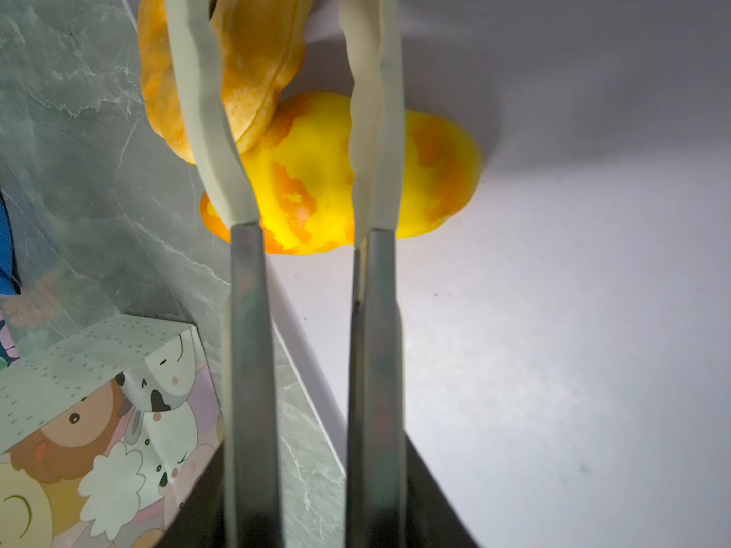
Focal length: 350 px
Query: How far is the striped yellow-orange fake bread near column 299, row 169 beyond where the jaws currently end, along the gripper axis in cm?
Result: Something like 6.0 cm.
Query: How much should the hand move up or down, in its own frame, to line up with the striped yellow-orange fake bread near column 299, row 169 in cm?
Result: Moving 5.2 cm up aligns it.
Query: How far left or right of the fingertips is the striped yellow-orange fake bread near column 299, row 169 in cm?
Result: I'd say 0.4 cm left.
